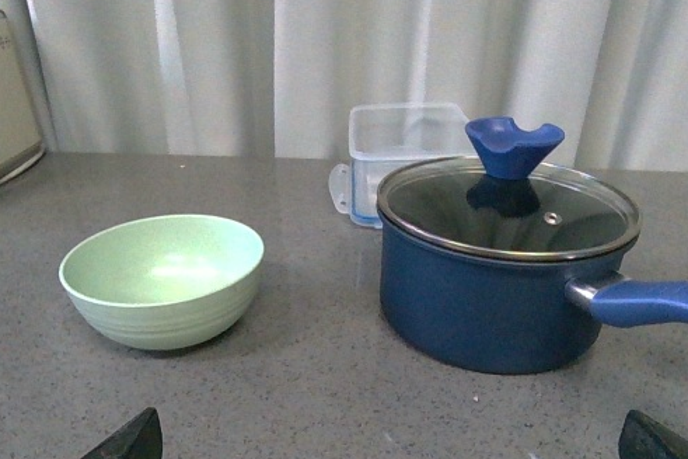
In this image, the green bowl at (x=160, y=284) sits on the gripper's left.
In this image, the depth of the green bowl at (x=160, y=284) is roughly 43.4cm.
